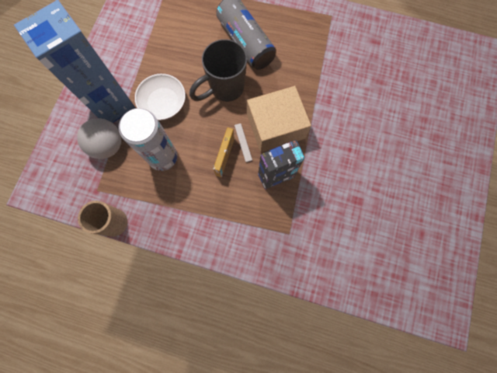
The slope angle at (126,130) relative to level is 1°.
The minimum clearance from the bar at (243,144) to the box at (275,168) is 27 millimeters.
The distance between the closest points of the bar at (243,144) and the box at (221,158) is 7 millimeters.
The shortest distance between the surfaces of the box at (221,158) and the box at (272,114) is 35 millimeters.
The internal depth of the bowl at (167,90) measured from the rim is 20 millimeters.
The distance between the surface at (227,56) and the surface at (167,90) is 127 millimeters.
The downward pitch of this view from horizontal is 77°.
